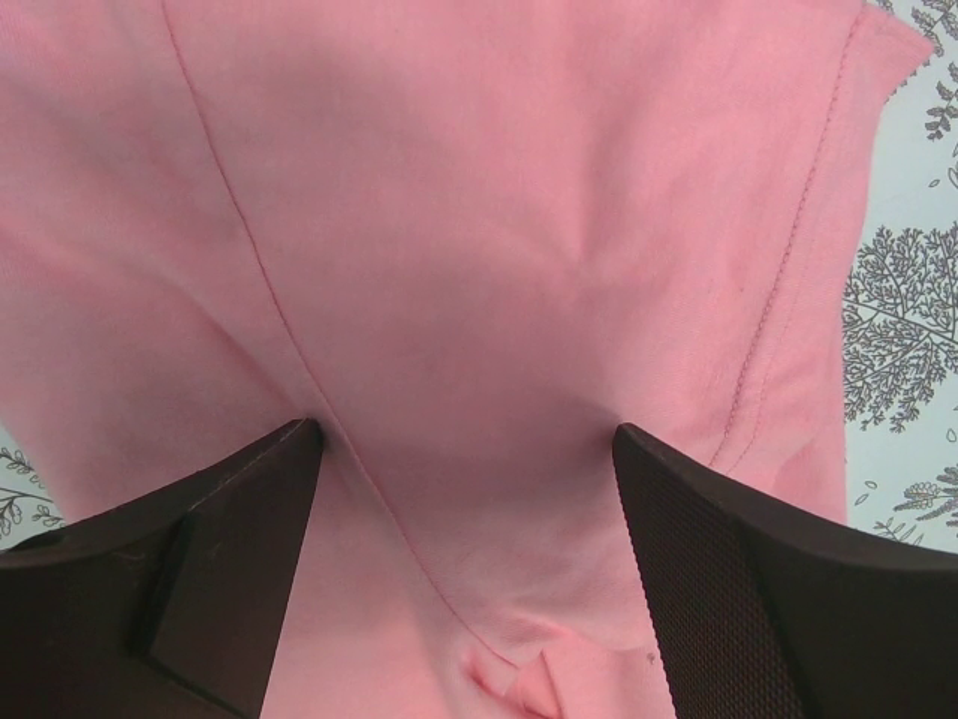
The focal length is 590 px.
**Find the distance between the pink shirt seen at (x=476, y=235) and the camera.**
~13.7 centimeters.

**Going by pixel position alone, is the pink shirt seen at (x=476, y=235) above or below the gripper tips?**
Above.

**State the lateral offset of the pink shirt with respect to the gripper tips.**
Right: 0.3 centimeters.

